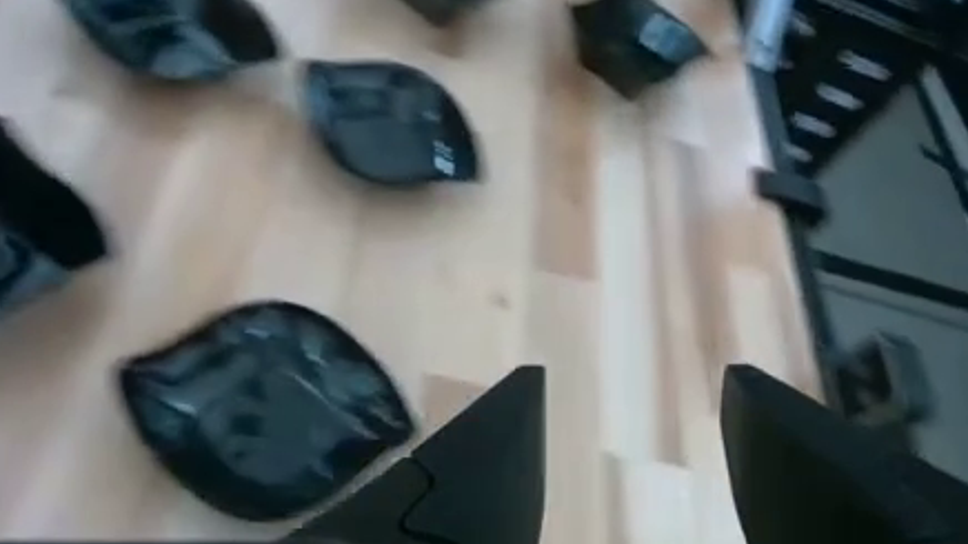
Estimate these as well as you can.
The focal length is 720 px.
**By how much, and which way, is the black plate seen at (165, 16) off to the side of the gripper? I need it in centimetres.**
21.8 centimetres left, roughly.

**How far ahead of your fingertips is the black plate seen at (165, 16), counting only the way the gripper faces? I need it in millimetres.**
The black plate seen at (165, 16) is 288 millimetres ahead.

